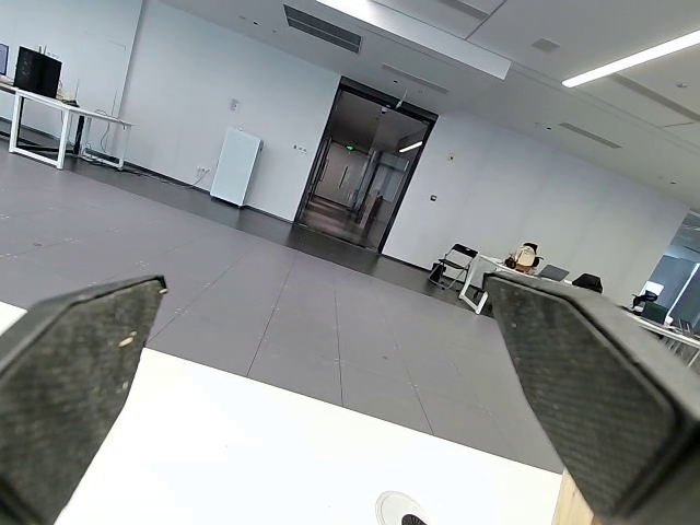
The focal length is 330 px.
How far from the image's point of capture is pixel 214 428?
349 mm

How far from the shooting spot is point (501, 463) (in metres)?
0.468

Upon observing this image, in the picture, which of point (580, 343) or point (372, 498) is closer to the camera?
point (580, 343)

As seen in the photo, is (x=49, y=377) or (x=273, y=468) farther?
(x=273, y=468)

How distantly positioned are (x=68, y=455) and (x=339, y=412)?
414mm

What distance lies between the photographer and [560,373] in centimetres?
6.7

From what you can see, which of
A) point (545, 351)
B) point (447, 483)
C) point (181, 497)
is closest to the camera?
point (545, 351)

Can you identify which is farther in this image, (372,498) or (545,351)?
(372,498)

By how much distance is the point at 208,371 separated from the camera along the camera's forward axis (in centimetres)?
42.7

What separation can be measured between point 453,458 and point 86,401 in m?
0.477

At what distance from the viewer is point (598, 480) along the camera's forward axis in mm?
59

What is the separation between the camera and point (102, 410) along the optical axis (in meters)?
0.072

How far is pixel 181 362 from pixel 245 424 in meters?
0.127

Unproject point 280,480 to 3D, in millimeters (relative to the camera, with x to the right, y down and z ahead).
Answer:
(-62, 199, 319)

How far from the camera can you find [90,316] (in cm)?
6.7

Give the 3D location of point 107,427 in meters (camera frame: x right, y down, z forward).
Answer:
(-0.053, 0.035, 0.075)

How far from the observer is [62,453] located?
0.061 m

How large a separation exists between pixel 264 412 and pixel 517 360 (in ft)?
1.220

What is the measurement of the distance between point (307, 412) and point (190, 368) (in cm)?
15.8

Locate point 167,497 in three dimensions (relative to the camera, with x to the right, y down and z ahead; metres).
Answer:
(-0.143, 0.181, 0.268)

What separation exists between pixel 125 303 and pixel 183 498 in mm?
274

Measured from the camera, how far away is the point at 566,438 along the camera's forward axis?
6.7 cm

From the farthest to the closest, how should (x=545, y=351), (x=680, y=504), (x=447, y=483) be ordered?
(x=447, y=483)
(x=545, y=351)
(x=680, y=504)
